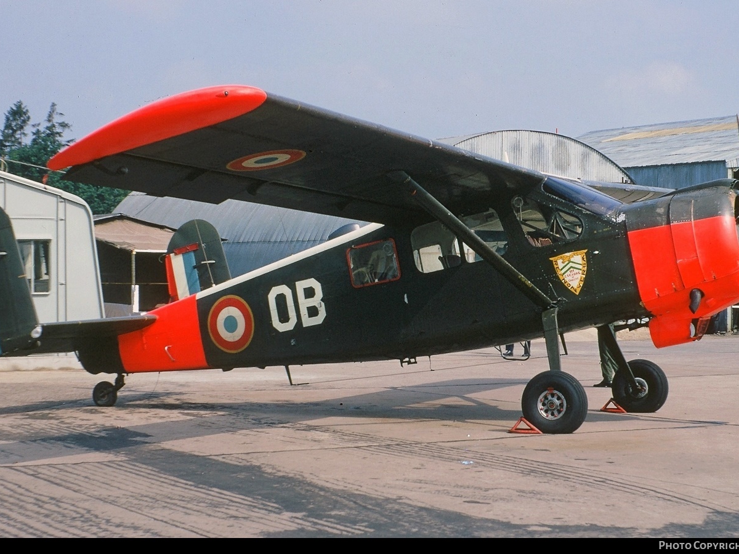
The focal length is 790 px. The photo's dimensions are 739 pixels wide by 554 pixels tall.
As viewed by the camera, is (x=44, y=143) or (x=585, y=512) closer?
(x=585, y=512)

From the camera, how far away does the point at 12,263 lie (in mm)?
9523

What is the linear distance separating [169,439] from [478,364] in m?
10.5

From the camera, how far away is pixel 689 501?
5059mm

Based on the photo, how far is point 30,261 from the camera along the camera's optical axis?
16.9 m

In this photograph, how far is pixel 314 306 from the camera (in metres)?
9.55

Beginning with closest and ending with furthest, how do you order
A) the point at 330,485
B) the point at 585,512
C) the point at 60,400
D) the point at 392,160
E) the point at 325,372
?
the point at 585,512
the point at 330,485
the point at 392,160
the point at 60,400
the point at 325,372

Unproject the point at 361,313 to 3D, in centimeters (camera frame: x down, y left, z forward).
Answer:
(43, 9, 927)

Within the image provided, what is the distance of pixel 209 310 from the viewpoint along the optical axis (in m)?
10.1

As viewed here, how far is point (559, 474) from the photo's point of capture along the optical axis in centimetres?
597

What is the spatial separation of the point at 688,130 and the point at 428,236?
39.3 meters

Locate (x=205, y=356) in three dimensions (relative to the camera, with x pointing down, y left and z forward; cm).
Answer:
(101, 210, 1010)

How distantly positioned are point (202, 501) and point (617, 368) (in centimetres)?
579

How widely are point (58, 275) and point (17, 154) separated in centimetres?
5612

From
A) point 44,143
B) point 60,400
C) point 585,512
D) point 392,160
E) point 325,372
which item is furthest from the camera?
point 44,143

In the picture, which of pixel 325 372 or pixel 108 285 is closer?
pixel 325 372

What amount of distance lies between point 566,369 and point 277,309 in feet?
28.1

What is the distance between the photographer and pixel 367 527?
15.0 ft

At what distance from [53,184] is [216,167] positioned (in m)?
54.6

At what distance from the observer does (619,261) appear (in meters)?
7.82

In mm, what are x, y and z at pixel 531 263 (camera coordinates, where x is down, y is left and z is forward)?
(-145, -1697, 8271)

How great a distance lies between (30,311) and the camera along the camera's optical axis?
9514 millimetres

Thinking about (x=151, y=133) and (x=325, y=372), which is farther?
(x=325, y=372)
